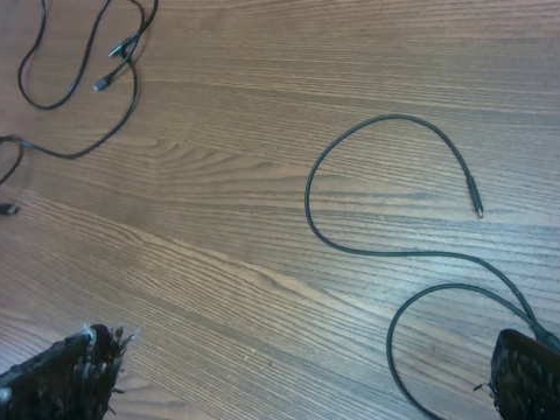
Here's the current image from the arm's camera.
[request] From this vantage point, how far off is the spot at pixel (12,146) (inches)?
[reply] 26.2
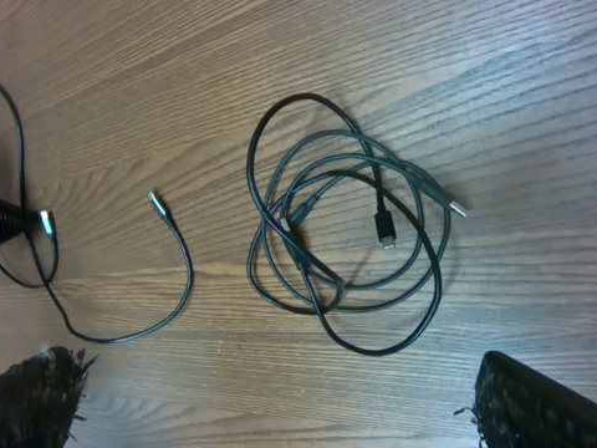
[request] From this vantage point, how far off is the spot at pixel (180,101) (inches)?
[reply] 15.1
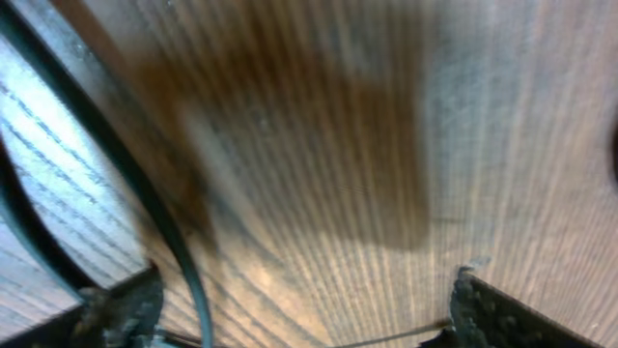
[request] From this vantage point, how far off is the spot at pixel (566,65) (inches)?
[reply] 2.8
